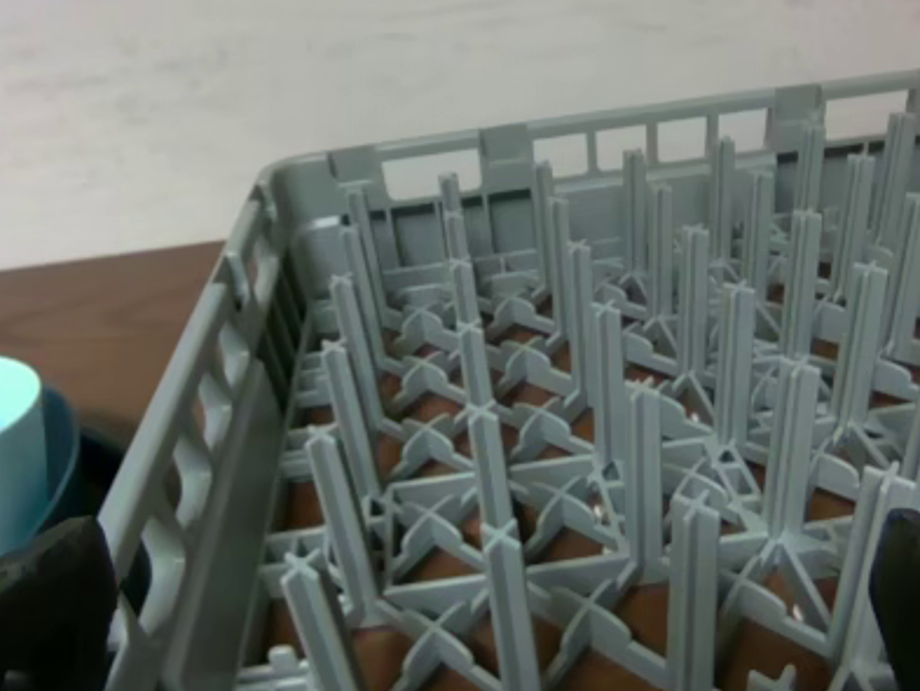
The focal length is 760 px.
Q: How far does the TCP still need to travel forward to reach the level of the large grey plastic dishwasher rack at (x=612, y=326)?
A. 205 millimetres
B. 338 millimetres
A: A
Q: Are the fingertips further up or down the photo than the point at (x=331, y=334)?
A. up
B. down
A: B
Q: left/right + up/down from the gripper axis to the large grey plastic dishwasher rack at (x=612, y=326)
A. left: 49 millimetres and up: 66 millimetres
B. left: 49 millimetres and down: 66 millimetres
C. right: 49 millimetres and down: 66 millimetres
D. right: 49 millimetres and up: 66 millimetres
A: C
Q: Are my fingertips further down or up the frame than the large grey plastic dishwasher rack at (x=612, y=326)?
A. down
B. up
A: A
